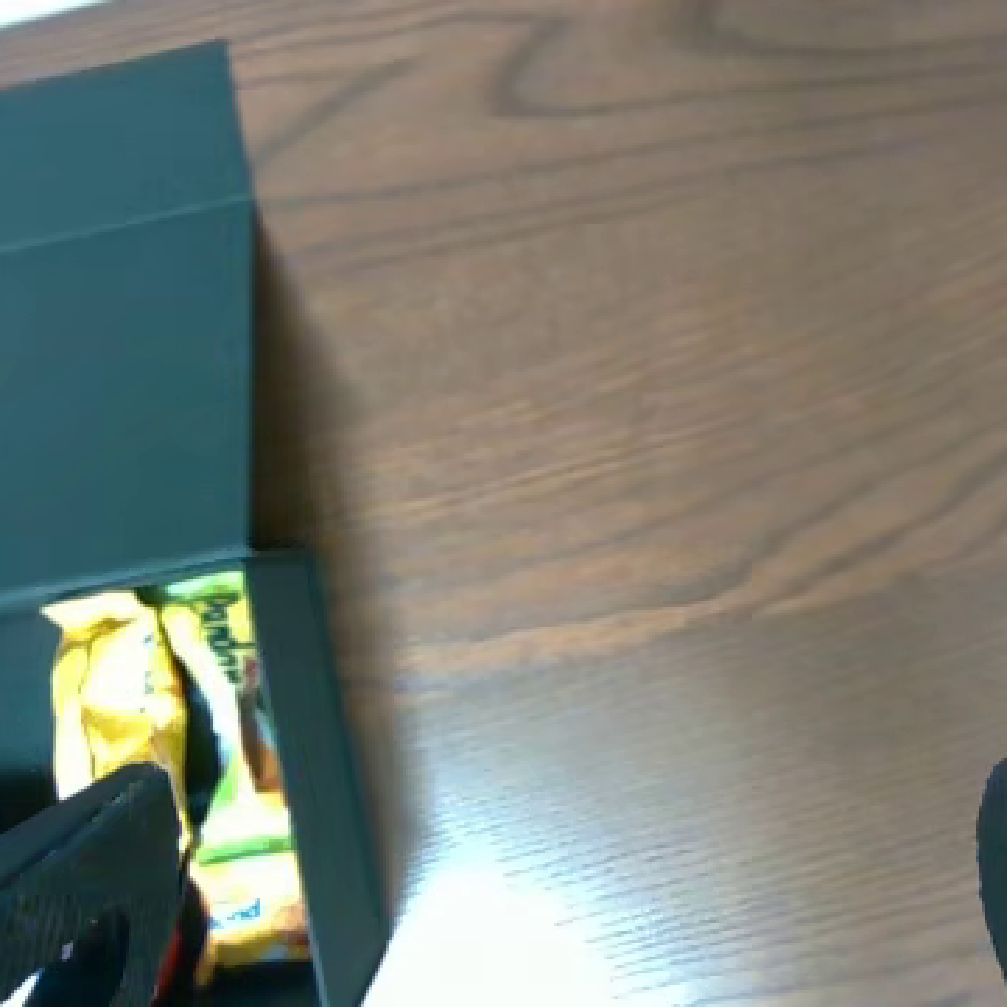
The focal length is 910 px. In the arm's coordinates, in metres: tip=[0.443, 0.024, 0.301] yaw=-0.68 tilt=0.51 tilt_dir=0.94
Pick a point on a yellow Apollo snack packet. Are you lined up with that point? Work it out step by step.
Yellow Apollo snack packet: pixel (116, 681)
Going straight down, the gripper lands at: (588, 632)
Error right in the picture ≈ -0.193 m
Error up in the picture ≈ -0.019 m
Picture right, in the arm's axes = (cos(yaw), sin(yaw)) = (cos(-0.68), sin(-0.68)) = (0.778, -0.629)
Picture up, in the arm's axes = (-sin(yaw), cos(yaw)) = (0.629, 0.778)
Move = error right × picture right + error up × picture up = -0.193 × (0.778, -0.629) + (-0.019) × (0.629, 0.778) = (-0.162, 0.107) m
New position = tip + move = (0.443, 0.024) + (-0.162, 0.107) = (0.281, 0.131) m
Distance to move = √((-0.162)² + 0.107²) = 0.194 m
Lined up (within 0.02 m)? 0.194 ≥ 0.02, so no
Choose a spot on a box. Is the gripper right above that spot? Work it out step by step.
Box: pixel (18, 471)
Going straight down, the gripper lands at: (588, 632)
Error right in the picture ≈ -0.224 m
Error up in the picture ≈ 0.065 m
Picture right, in the arm's axes = (cos(yaw), sin(yaw)) = (cos(-0.68), sin(-0.68)) = (0.778, -0.629)
Picture up, in the arm's axes = (-sin(yaw), cos(yaw)) = (0.629, 0.778)
Move = error right × picture right + error up × picture up = -0.224 × (0.778, -0.629) + 0.065 × (0.629, 0.778) = (-0.133, 0.191) m
New position = tip + move = (0.443, 0.024) + (-0.133, 0.191) = (0.310, 0.215) m
Distance to move = √((-0.133)² + 0.191²) = 0.233 m
Lined up (within 0.02 m)? 0.233 ≥ 0.02, so no
